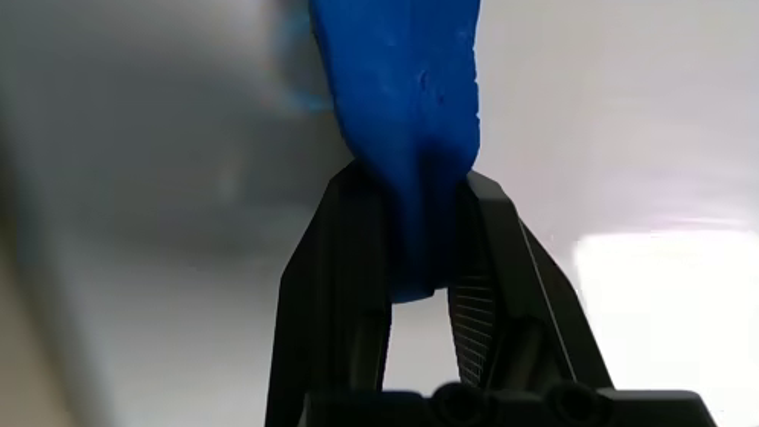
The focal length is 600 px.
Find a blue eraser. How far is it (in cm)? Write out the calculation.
Location: (395, 14)
Edges: (339, 120), (477, 120)
Span in pixels = 477 − 339 = 138 px
Physical span ≈ 2.9 cm
Distance from the camera = focal length × physical span ÷ span in pixels = 600 × 2.9 ÷ 138 = 12.6 cm
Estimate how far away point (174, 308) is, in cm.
14.6
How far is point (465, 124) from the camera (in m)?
0.126
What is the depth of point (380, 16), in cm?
12.0
